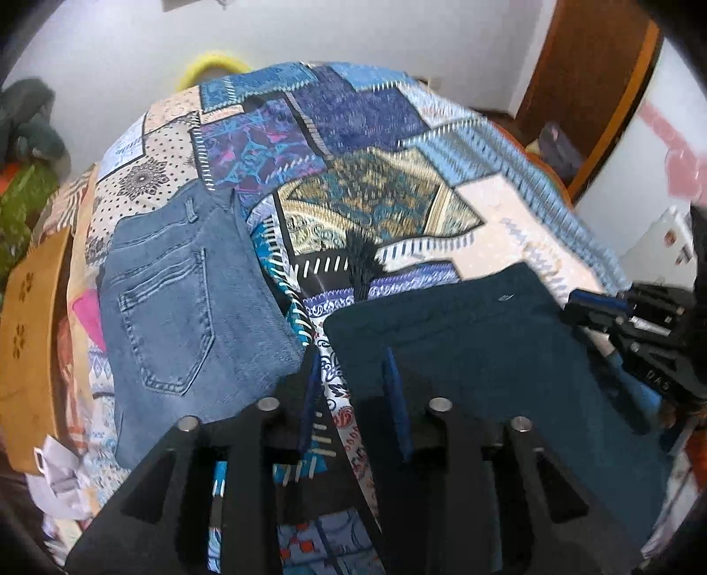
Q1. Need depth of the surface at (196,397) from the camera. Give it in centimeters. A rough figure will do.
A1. about 17 cm

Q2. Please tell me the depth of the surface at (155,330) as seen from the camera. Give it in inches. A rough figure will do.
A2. about 8 in

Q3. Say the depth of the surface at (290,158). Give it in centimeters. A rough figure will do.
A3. about 35 cm

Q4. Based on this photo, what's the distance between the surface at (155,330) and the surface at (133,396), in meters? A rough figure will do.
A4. about 0.07 m

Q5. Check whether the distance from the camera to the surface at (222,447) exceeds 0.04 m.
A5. yes

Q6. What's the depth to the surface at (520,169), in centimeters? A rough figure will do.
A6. about 35 cm

